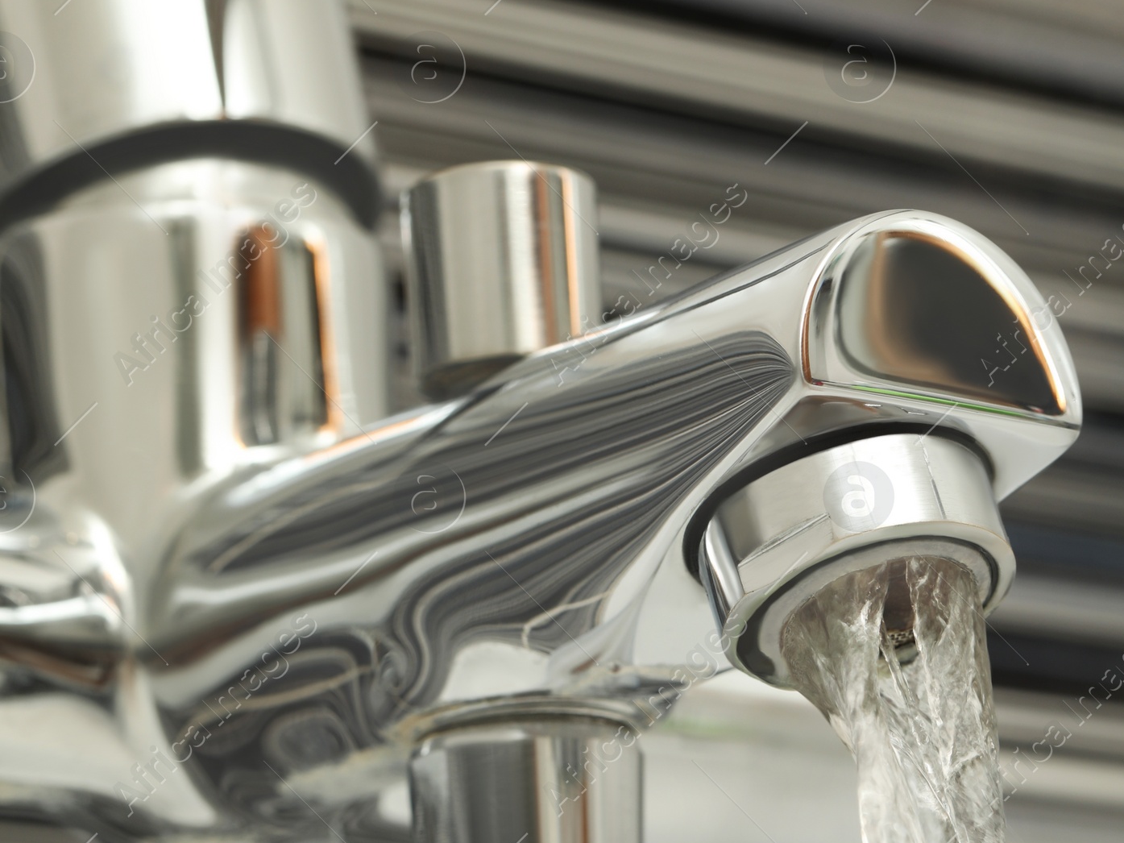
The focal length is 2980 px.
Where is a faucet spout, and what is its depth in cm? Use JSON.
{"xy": [588, 506], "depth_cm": 29.2}
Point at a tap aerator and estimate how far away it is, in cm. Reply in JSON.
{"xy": [845, 533], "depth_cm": 27.3}
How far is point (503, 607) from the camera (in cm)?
30.3
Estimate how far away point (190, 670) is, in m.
0.318
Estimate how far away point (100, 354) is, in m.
0.342
